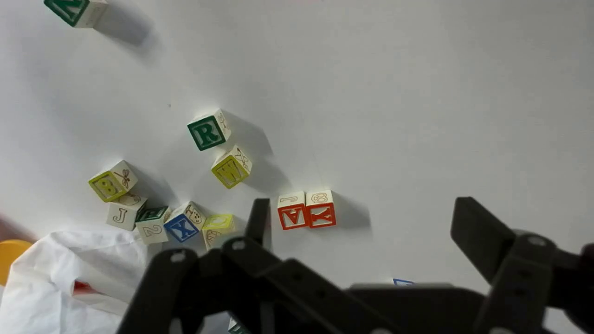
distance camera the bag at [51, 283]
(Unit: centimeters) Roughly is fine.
About 37 centimeters.
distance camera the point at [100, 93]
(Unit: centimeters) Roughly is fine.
About 35 centimeters.
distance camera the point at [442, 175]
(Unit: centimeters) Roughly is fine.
About 40 centimeters.
